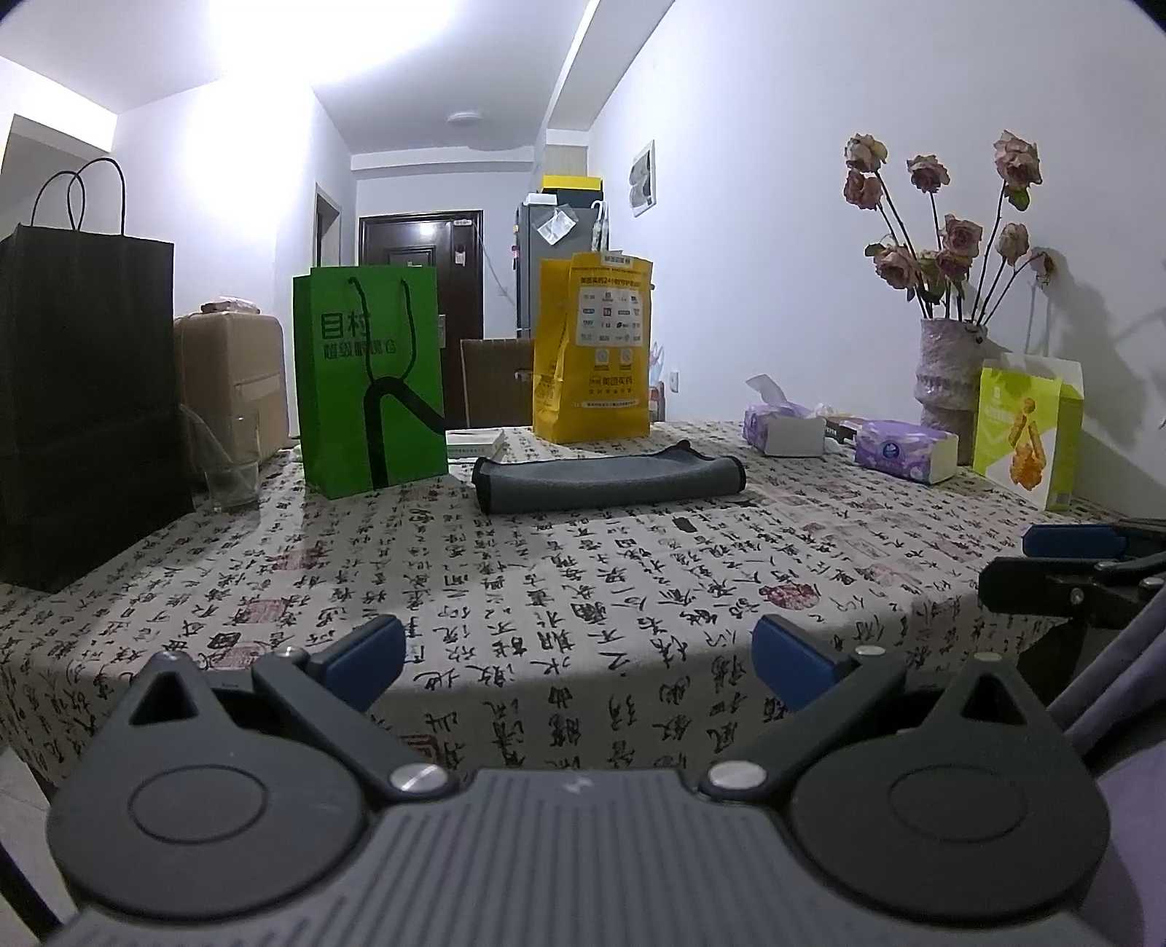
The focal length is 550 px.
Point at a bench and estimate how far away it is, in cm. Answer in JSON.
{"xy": [619, 584], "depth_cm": 39.1}
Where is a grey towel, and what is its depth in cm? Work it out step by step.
Position in the image: (609, 476)
Edge pixels: (475, 490), (742, 465)
Apparent span = √((742 − 475)² + (490 − 465)²) = 268 px
Real span ≈ 29.5 cm
Depth = focal length × real span / apparent span = 550 × 29.5 / 268 = 60.5 cm
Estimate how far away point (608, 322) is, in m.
0.828
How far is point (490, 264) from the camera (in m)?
4.689
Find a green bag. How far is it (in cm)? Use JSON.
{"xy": [369, 377], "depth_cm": 59.8}
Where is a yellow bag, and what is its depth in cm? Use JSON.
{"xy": [592, 348], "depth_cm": 83.9}
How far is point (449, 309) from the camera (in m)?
4.699
